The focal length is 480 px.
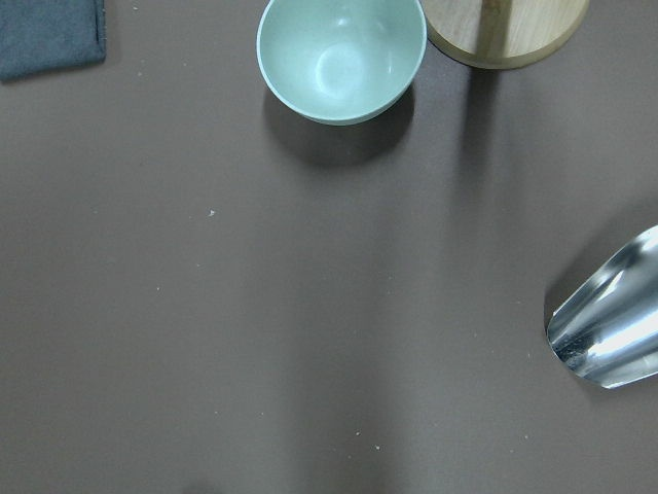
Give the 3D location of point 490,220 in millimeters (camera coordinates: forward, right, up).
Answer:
(397, 134, 21)

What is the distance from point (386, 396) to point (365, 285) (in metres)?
0.09

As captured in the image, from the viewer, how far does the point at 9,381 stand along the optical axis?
44.1 centimetres

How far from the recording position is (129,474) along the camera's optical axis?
0.42 meters

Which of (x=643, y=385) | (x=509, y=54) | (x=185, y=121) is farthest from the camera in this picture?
(x=185, y=121)

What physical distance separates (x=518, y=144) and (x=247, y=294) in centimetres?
26.6

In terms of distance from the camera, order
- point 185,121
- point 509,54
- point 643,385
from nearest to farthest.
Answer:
point 643,385 → point 509,54 → point 185,121

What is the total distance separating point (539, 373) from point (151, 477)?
0.34m

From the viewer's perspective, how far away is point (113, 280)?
437 mm

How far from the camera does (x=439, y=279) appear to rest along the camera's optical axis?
0.40 m

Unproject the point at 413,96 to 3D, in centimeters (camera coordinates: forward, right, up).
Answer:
(41.8, 7.3, 13.1)

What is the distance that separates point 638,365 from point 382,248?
214 mm

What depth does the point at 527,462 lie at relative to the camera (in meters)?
0.37

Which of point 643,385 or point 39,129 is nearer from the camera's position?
point 643,385

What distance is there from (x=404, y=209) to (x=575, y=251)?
14.1 cm

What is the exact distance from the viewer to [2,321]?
1.471ft

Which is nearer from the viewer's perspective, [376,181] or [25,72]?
[376,181]

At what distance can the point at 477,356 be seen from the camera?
387mm

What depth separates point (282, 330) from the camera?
0.41m

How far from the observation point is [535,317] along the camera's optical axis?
1.260 ft

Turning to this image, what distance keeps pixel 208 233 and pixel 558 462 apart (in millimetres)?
346

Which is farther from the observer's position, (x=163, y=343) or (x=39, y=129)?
(x=39, y=129)

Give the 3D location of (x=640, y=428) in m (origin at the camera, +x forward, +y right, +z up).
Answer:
(0.365, 0.239, -0.141)
